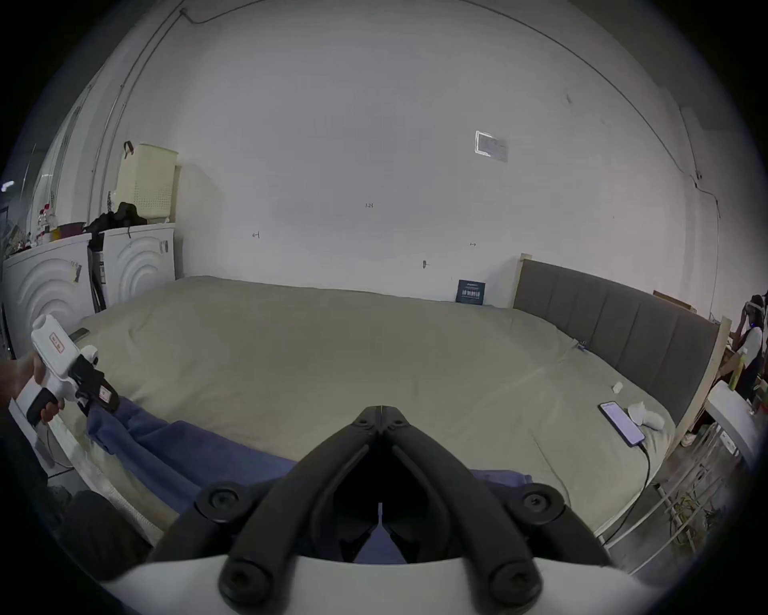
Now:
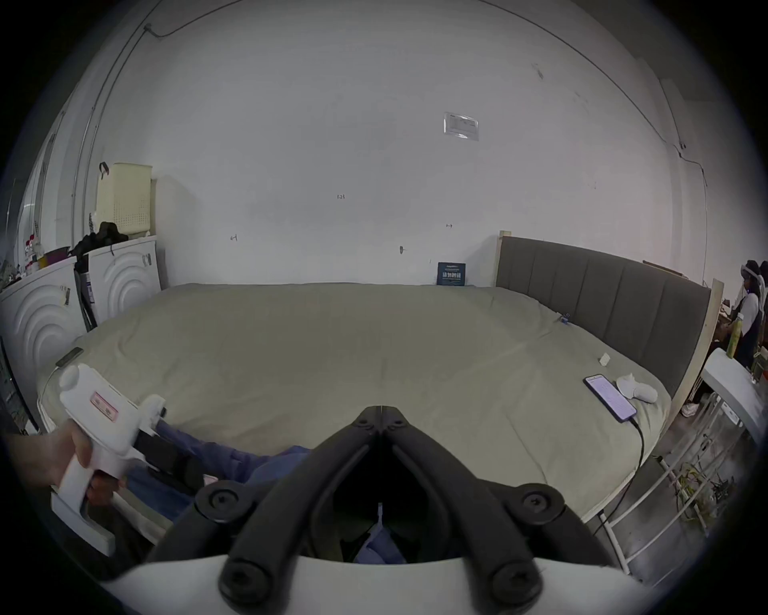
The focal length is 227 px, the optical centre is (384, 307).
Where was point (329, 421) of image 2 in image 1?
hidden
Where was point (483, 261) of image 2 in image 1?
[502, 282]
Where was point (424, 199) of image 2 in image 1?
[450, 216]
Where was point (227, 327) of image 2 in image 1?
[248, 326]
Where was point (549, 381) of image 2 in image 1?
[568, 405]
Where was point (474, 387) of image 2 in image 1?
[502, 408]
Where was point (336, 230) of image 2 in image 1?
[361, 239]
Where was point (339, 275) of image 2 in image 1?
[360, 284]
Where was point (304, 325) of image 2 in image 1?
[329, 333]
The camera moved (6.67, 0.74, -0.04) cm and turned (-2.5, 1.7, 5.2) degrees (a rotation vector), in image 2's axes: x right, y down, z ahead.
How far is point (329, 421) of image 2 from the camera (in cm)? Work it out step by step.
In image 1: hidden, so can't triangulate
Depth ≈ 32.0 cm
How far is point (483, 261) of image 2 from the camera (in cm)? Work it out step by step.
In image 1: (502, 282)
Lens distortion: too large to triangulate
Depth ≈ 131.9 cm
